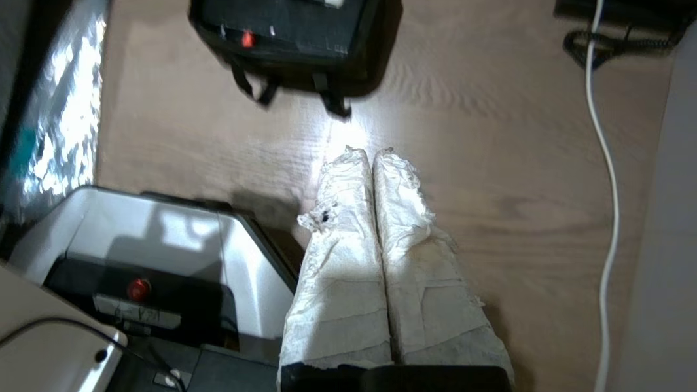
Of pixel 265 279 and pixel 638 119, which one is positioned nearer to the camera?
pixel 265 279

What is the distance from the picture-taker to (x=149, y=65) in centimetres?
85.1

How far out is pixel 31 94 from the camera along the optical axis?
807 millimetres

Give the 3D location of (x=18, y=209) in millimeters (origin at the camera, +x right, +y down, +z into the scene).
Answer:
(-655, 26, 800)

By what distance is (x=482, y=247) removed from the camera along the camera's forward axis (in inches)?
31.14

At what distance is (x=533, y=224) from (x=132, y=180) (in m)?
0.79

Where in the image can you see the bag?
(390, 25)

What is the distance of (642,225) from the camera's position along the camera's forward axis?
0.76 m

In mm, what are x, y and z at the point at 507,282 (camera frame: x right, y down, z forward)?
(293, 160, 785)

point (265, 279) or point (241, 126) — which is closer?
point (265, 279)

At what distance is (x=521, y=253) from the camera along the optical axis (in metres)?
0.78

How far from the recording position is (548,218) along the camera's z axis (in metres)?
0.78

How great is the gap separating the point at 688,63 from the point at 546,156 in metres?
0.27

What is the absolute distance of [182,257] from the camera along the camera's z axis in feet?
1.91

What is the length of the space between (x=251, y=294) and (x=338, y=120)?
1.282 ft

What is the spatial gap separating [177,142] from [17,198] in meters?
0.33

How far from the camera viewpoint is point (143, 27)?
2.804ft

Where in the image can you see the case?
(286, 19)
